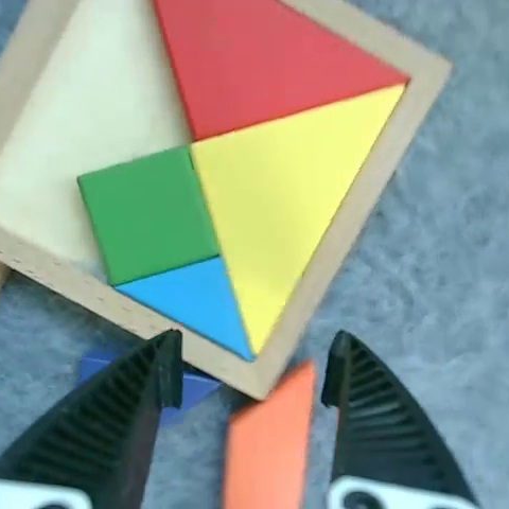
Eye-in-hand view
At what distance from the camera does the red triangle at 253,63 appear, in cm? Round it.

15 centimeters

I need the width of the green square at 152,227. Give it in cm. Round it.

4 centimeters

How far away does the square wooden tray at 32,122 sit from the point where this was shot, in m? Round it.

0.15 meters

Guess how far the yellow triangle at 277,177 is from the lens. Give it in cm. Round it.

15 centimeters

